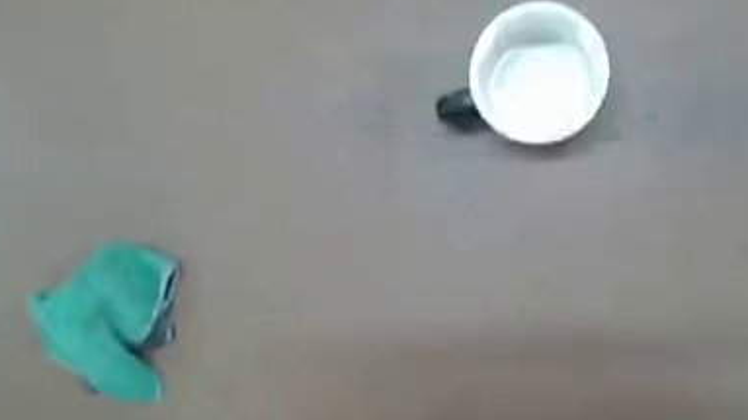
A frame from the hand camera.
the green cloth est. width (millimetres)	116
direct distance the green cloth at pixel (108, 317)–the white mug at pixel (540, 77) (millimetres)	400
